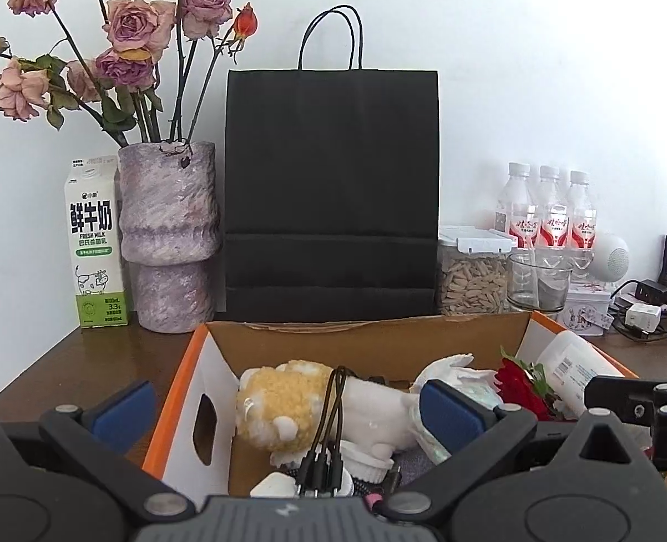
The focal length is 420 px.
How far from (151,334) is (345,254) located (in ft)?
0.883

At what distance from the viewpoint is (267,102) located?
457mm

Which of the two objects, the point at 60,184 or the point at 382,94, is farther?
the point at 60,184

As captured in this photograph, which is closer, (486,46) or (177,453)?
(177,453)

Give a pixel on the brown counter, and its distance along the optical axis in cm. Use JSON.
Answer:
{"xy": [81, 353], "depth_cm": 42.5}

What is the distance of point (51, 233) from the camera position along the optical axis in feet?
1.855

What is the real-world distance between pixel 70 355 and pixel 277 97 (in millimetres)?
397

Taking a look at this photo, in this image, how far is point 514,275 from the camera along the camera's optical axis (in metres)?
0.505

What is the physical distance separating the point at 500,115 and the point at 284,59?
1.102 ft

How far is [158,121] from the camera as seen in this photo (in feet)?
1.442

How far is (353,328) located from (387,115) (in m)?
0.254

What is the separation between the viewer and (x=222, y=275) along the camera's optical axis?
1.791 ft

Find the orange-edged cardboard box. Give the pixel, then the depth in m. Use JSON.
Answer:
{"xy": [180, 381], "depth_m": 0.245}

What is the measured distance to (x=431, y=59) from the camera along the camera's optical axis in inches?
21.69

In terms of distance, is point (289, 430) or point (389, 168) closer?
point (289, 430)

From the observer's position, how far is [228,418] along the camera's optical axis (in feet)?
0.989

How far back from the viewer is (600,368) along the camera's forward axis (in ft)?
0.758

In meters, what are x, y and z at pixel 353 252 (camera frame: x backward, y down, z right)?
(-0.493, -0.022, 0.024)

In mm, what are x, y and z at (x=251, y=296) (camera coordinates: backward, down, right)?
(-495, 31, -99)
